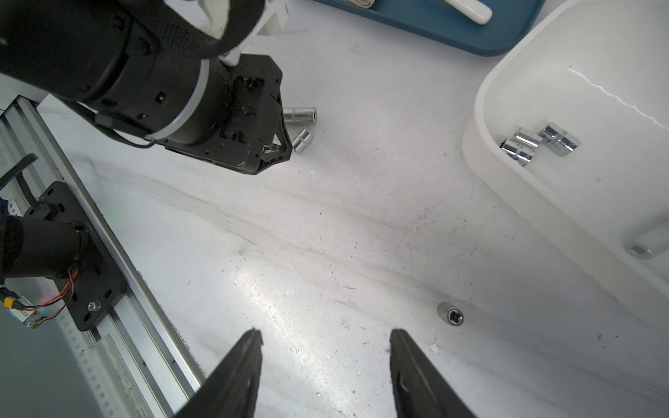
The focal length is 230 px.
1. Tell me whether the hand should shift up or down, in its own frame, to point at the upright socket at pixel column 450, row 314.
down
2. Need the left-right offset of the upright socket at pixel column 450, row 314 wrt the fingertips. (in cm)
10.2 centimeters to the right
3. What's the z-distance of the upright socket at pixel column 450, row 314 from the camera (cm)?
about 19.5 centimeters
